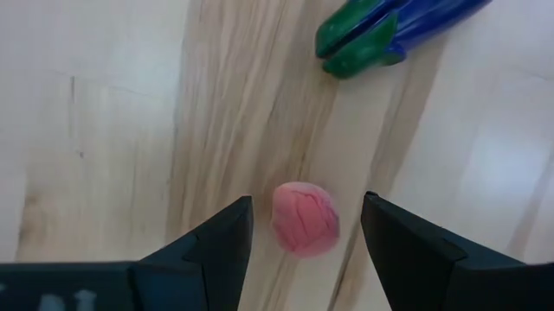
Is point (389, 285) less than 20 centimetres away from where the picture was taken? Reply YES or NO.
YES

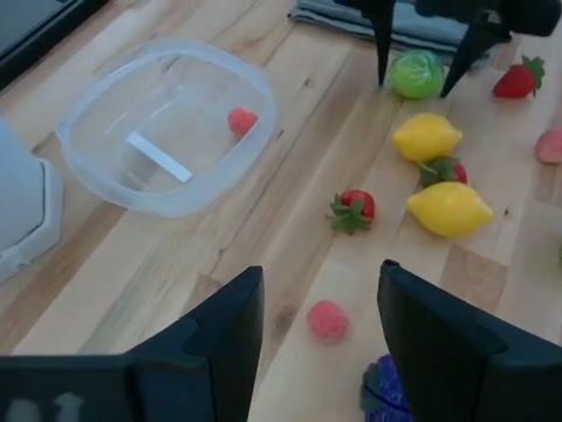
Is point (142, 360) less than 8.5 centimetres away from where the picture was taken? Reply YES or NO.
YES

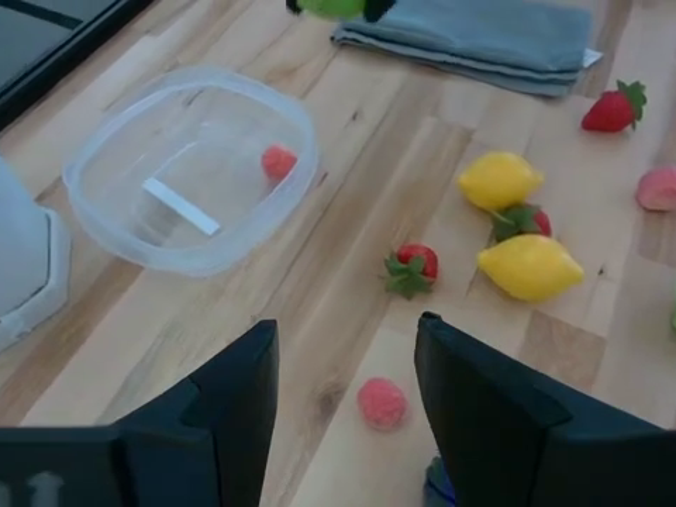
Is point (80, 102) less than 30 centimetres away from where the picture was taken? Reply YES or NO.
NO

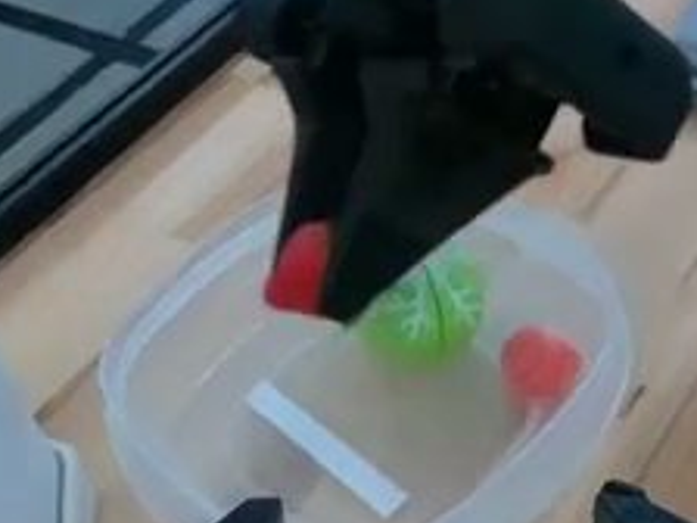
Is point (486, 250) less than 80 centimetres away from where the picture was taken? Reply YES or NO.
YES

